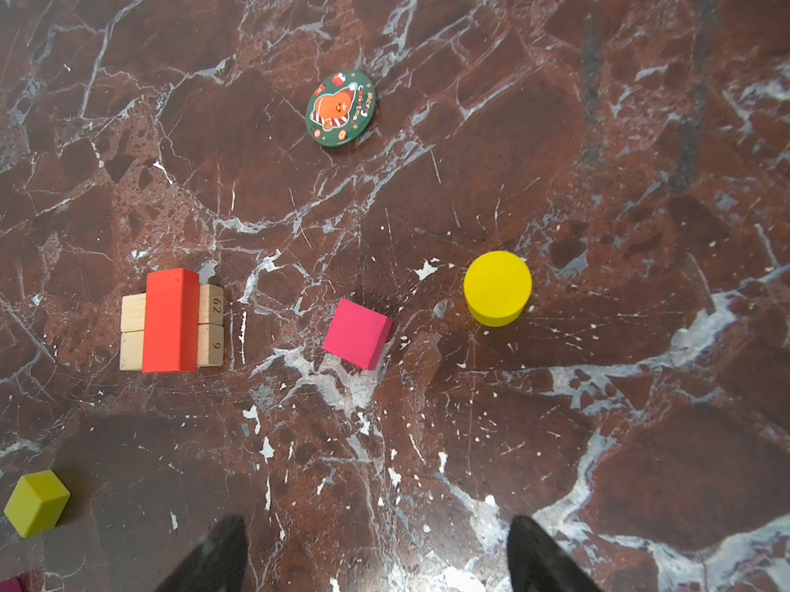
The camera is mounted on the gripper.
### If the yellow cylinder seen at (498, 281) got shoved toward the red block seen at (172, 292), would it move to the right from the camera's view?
no

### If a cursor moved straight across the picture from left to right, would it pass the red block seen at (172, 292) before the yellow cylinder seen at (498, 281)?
yes

